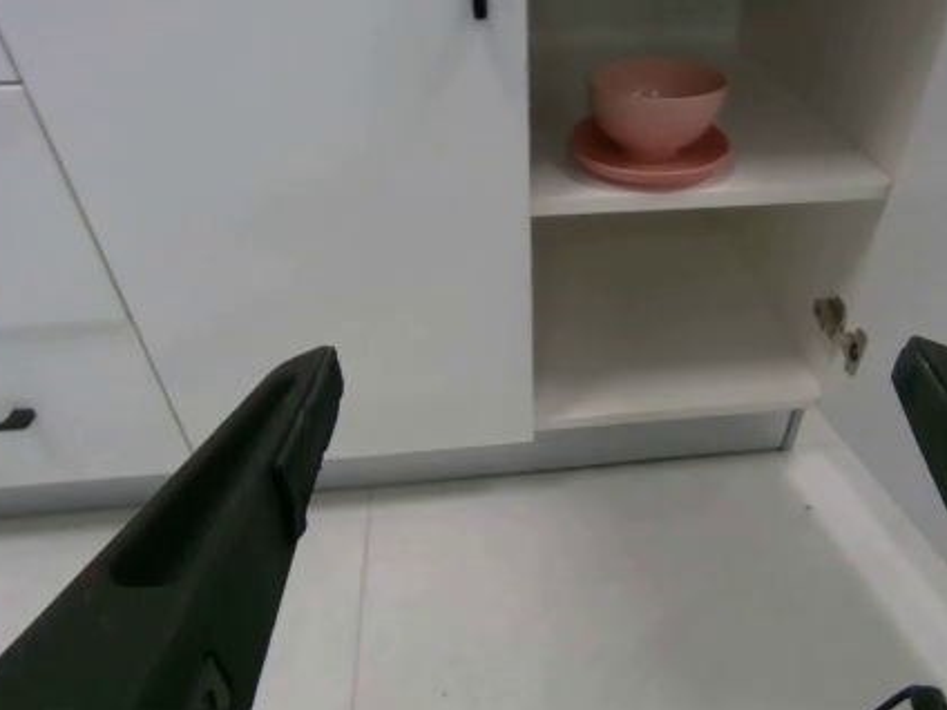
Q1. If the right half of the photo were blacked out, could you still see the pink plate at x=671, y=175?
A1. no

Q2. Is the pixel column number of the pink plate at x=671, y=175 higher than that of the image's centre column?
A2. yes

